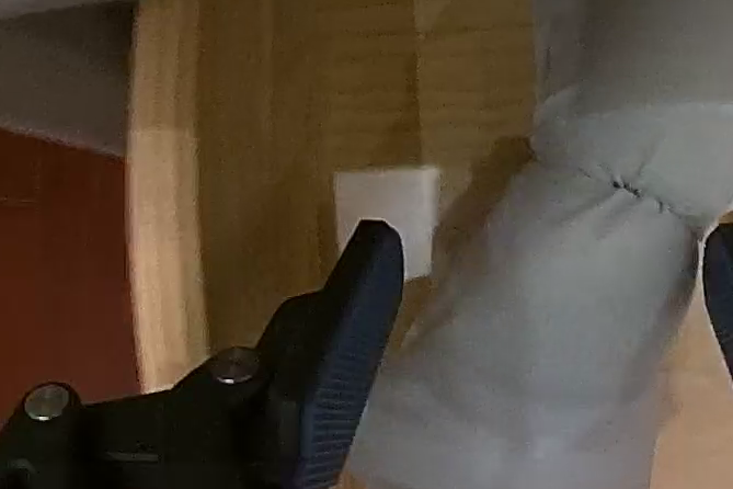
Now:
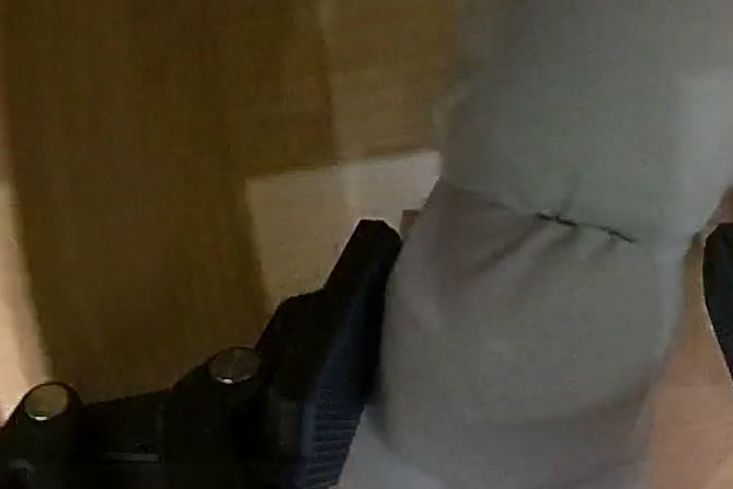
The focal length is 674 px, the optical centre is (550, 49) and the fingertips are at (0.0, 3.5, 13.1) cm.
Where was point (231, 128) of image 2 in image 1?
[324, 128]
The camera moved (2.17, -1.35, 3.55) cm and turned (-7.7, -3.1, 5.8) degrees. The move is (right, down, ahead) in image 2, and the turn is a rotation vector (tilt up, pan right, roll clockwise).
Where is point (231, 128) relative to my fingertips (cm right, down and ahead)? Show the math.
Same point in image 1: (324, 128)
Lens distortion: too large to triangulate
Depth by eye ≈ 13.7 cm
Right of the camera ≈ -7.1 cm
Down from the camera ≈ 1.8 cm
Offset = (right, down, depth) - fingertips = (-7.1, 1.8, 13.7) - (0.0, 3.5, 13.1) = (-7.1, -1.7, 0.6) cm
Would closing now pinch that exact spot? no
